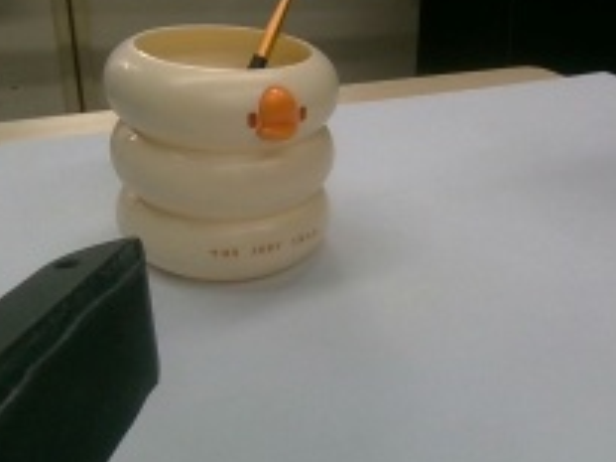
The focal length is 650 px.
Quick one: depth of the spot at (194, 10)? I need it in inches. 62.7 inches
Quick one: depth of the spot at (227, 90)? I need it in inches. 10.3 inches
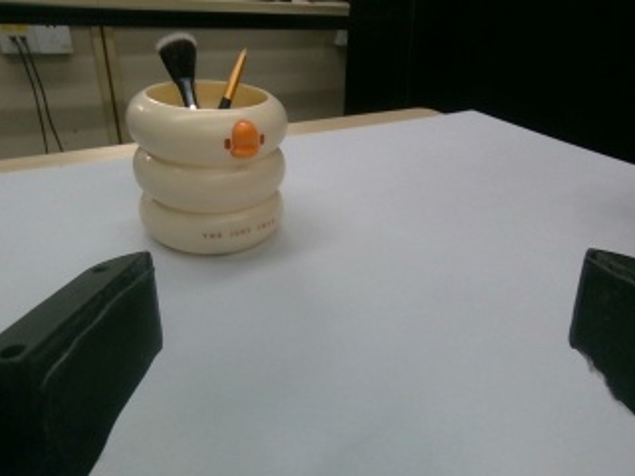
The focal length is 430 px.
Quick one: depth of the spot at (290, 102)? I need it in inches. 72.4 inches
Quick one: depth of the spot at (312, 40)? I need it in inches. 69.4 inches
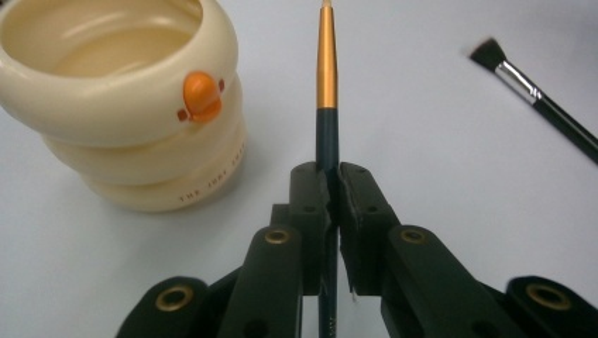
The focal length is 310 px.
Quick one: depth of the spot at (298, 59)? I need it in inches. 10.7 inches
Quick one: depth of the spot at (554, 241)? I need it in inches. 7.9 inches
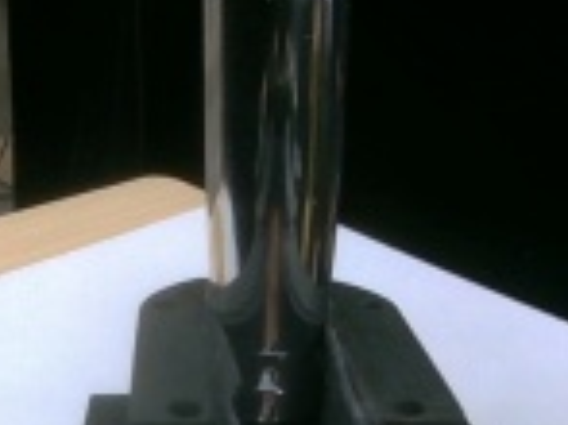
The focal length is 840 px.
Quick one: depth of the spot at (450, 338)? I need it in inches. 19.9 inches
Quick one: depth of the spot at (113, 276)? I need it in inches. 19.9 inches
